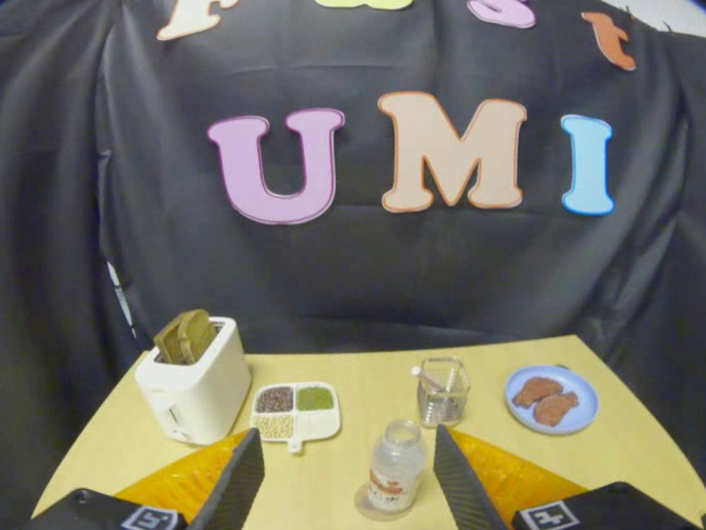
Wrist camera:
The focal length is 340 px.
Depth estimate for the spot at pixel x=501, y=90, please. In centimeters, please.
65.2 cm.

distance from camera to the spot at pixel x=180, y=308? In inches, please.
32.8 in or so.

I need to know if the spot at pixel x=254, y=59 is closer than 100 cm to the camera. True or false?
True

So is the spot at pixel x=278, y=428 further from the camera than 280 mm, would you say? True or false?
True

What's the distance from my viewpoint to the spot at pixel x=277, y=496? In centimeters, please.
That's 36.7 cm.

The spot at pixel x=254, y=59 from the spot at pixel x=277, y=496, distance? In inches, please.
Around 37.6 in.

